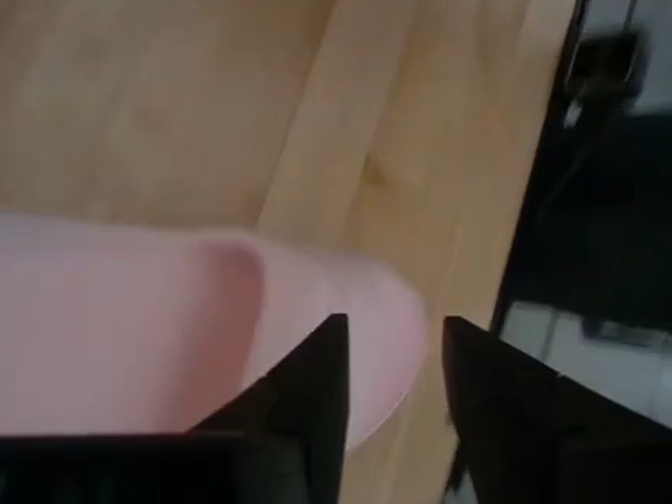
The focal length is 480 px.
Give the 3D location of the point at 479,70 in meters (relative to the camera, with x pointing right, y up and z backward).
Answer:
(0.089, 0.113, -0.297)

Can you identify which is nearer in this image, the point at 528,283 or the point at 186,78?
the point at 186,78

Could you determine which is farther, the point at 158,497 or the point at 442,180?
the point at 442,180

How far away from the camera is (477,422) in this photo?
0.08m

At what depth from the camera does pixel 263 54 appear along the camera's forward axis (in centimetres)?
20.2

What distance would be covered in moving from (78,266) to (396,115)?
177mm

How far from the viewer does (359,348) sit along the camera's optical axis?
0.23 metres

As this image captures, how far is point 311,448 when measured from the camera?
0.06 meters

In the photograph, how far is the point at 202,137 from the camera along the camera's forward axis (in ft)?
0.62

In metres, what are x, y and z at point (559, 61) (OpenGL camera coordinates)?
(0.168, 0.142, -0.354)

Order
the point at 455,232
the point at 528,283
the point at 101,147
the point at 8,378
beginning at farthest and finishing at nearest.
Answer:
1. the point at 528,283
2. the point at 455,232
3. the point at 101,147
4. the point at 8,378

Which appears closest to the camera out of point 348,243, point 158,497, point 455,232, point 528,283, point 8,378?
point 158,497

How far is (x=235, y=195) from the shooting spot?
0.20m

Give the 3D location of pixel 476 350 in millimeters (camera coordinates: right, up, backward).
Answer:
(25, -17, -84)

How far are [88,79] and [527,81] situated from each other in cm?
28.2

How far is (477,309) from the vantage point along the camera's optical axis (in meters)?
0.32

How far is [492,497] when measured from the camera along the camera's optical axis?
3.06 inches

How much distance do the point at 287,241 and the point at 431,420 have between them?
16.5cm

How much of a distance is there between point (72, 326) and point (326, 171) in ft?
0.43

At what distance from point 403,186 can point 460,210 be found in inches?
2.16

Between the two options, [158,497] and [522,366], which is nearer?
[158,497]

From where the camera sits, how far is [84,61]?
161 mm

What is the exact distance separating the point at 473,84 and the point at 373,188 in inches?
4.17
